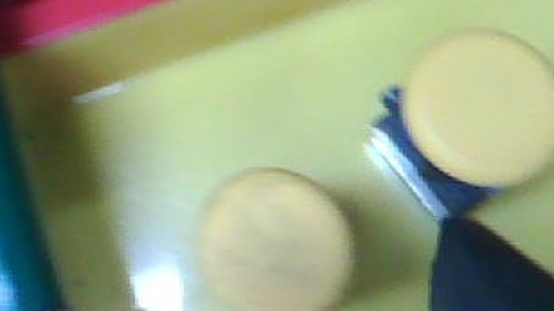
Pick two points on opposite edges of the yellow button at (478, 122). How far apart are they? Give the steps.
Actual span ≈ 3.9 cm
Edges: (452, 175), (520, 40)
Span in pixels = √((520 − 452)² + (175 − 40)²) = 151 px
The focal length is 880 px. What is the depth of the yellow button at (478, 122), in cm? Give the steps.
Depth = focal length × actual span / span in pixels = 880 × 3.9 / 151 = 22.7 cm
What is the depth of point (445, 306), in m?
0.112
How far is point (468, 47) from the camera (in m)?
0.226
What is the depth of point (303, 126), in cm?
29.7
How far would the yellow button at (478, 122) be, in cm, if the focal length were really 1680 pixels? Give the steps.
Depth = focal length × actual span / span in pixels = 1680 × 3.9 / 151 = 43.4 cm
